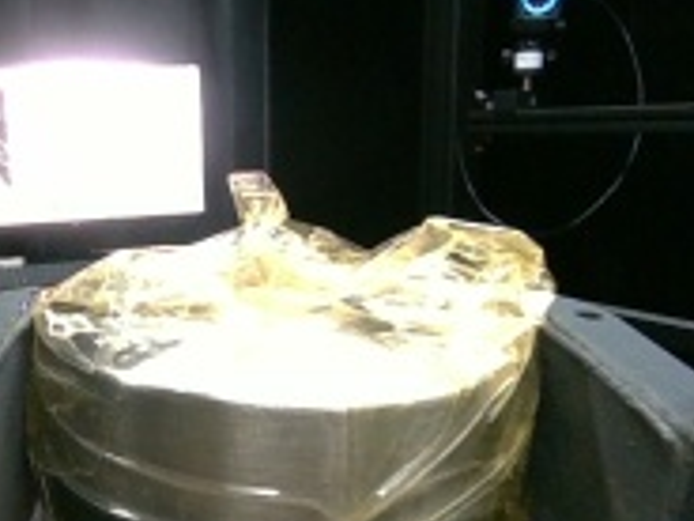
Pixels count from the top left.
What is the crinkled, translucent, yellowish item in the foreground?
It appears to be a sheet or bag of thin plastic.
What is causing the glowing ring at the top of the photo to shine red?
The glowing ring at the top of the photo is blue rather than red.
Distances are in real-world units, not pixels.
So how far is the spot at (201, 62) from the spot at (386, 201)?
0.962 meters
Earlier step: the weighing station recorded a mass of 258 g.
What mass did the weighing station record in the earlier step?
The weighing station recorded a mass of 258 g.
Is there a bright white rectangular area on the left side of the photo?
Yes, a bright white rectangular area is visible on the left side.
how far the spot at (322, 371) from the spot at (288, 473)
0.010 meters
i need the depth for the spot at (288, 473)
0.072 meters
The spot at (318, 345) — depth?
0.081 meters
